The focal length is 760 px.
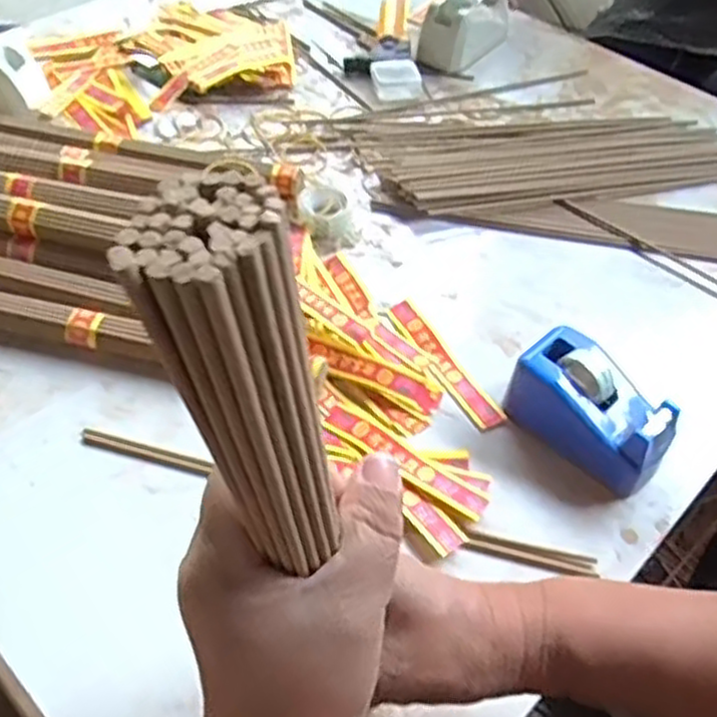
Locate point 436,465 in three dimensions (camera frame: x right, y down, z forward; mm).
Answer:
(48, 66, 466)

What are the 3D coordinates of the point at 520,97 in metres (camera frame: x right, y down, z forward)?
(0.162, -0.260, 0.752)

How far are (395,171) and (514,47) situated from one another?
289mm

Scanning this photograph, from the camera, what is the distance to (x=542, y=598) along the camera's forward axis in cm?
31.9

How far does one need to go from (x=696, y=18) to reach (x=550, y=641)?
2.688 feet

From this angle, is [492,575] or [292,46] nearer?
[492,575]

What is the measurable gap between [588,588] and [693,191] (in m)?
0.455

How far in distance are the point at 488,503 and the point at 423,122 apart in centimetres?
40.6

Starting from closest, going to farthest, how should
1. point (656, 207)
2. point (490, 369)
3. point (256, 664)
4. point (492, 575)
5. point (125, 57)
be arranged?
point (256, 664) → point (492, 575) → point (490, 369) → point (656, 207) → point (125, 57)

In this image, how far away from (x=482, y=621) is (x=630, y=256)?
1.255ft

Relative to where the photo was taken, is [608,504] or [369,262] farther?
[369,262]

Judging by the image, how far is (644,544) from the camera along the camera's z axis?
44.0 centimetres

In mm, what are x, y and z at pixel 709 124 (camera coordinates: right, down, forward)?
(339, -226, 723)

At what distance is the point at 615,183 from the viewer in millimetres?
658

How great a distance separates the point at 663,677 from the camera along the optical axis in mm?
295

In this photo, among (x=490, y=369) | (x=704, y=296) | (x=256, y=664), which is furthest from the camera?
(x=704, y=296)

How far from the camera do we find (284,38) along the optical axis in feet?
2.625

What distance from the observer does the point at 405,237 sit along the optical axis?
24.24 inches

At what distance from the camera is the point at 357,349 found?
51.2 centimetres

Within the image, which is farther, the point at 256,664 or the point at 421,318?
the point at 421,318

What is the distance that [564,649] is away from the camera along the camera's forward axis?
30.5 centimetres

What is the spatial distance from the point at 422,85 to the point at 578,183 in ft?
0.629

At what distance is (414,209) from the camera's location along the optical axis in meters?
0.618
